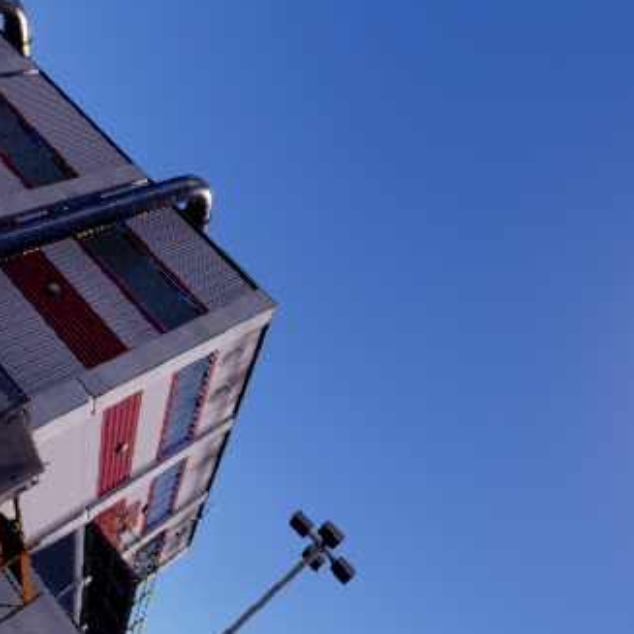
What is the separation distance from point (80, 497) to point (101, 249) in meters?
9.37

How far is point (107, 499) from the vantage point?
83.1ft

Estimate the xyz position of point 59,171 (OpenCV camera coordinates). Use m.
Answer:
(-10.47, -5.70, 25.48)

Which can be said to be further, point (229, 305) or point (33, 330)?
point (229, 305)

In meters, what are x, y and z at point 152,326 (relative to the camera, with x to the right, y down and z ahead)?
(-5.88, 0.38, 21.69)

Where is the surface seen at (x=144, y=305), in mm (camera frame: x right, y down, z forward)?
(-6270, -361, 22177)

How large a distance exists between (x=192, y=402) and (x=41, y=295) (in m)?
7.21

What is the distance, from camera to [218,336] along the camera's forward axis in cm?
2211

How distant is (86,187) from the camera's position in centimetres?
2488

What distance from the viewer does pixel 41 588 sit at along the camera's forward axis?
74.5 ft

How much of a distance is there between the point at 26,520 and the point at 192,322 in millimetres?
8933

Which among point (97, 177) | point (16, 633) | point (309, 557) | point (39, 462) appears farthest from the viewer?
point (97, 177)

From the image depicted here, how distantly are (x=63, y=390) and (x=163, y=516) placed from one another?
661 inches

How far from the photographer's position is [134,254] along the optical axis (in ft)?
78.0

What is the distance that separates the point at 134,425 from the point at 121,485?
4.37m

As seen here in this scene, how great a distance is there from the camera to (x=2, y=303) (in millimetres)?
20589

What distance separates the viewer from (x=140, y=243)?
24073 millimetres

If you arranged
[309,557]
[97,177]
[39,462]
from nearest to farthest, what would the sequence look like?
[39,462], [309,557], [97,177]

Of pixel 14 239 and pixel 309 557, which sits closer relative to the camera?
pixel 309 557

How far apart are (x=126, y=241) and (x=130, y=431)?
23.4ft

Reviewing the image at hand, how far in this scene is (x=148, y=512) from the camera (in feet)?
101

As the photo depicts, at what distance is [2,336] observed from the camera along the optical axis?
65.0ft

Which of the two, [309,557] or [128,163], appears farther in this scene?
[128,163]
